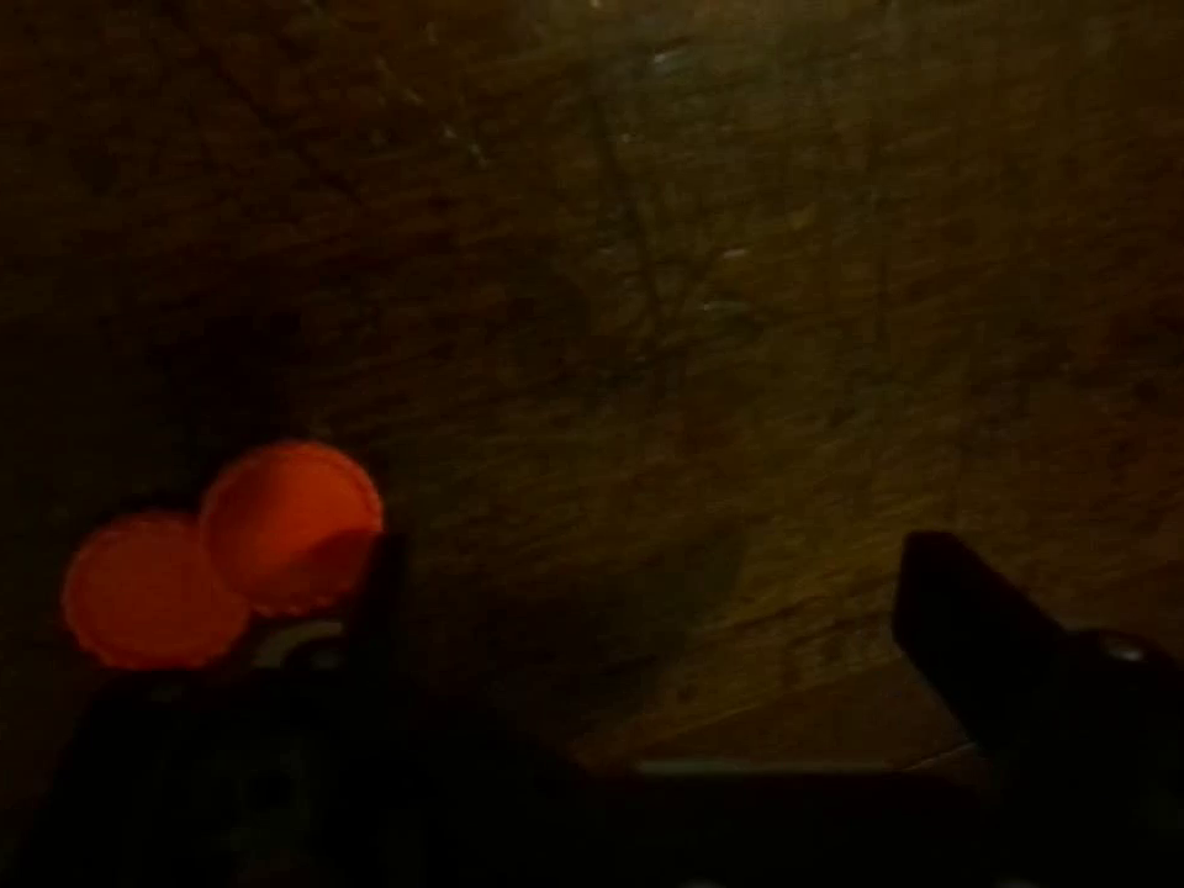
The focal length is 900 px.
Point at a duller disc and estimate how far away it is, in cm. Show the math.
Pixel: (152, 596)
Endpoints: (79, 645), (207, 562)
Span in the image = sqrt((207 - 79)**2 + (645 - 562)**2) = 153 px
Real span ~ 2.7 cm
Distance = focal length * real span / span in the image = 900 * 2.7 / 153 = 15.9 cm
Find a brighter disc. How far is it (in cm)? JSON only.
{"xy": [289, 524], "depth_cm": 15.2}
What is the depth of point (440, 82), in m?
0.14
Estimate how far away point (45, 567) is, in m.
0.16
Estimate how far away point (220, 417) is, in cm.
15.1
